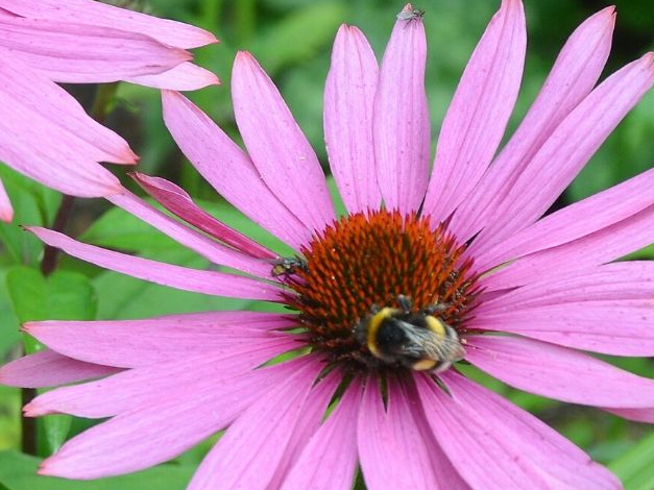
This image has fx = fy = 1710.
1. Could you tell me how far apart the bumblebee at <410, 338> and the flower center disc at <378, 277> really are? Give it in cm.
roughly 2.5 cm
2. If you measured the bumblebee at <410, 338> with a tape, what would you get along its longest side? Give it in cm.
About 1.7 cm, I think.
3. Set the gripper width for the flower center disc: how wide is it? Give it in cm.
3.0 cm or so.
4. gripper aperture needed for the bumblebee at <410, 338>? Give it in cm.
Probably around 0.9 cm.
